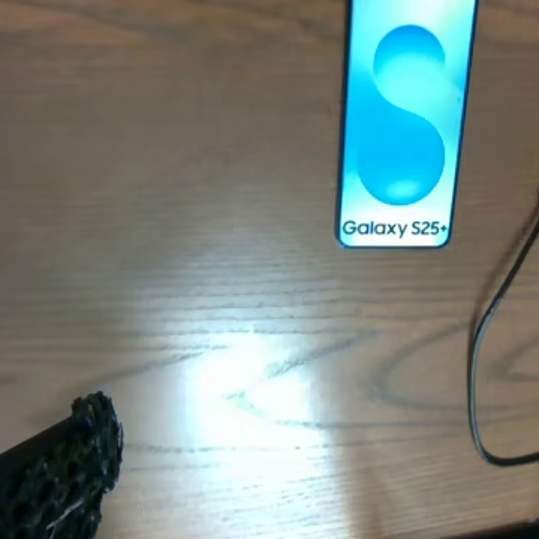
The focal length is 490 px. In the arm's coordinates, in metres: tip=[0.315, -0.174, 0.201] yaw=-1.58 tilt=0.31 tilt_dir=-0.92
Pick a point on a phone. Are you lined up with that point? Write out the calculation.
Phone: at (410, 35)
Going straight down, the gripper lands at: (244, 233)
Error right in the image ≈ 0.096 m
Error up in the image ≈ 0.114 m
Image right, in the arm's axes = (cos(yaw), sin(yaw)) = (cos(-1.58), sin(-1.58)) = (-0.009, -1.000)
Image up, in the arm's axes = (-sin(yaw), cos(yaw)) = (1.000, -0.009)
Move = error right × image right + error up × image up = 0.096 × (-0.009, -1.000) + 0.114 × (1.000, -0.009) = (0.113, -0.097) m
Goal = tip + move = (0.315, -0.174) + (0.113, -0.097) = (0.428, -0.271) m
Length of the move = √(0.113² + (-0.097)²) = 0.149 m
Lined up (within 0.02 m)? 0.149 ≥ 0.02, so no
